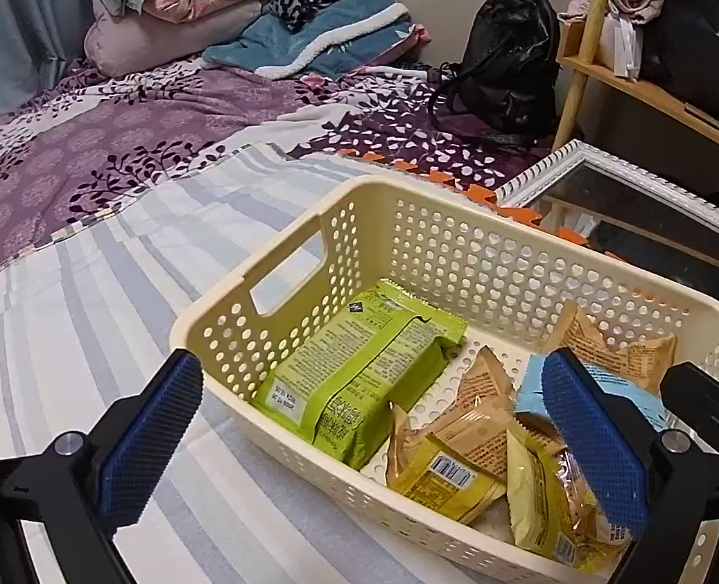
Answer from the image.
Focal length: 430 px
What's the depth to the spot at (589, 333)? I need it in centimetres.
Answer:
25.0 centimetres, roughly.
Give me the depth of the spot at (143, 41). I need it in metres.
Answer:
It's about 0.951 metres away.
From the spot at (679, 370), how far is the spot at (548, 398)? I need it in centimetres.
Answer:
They're about 5.6 centimetres apart.
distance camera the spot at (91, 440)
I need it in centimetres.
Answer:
Looks like 7.3 centimetres.
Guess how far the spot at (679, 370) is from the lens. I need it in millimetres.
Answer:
Looks like 114 millimetres.
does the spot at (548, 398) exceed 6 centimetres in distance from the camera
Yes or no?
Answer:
yes
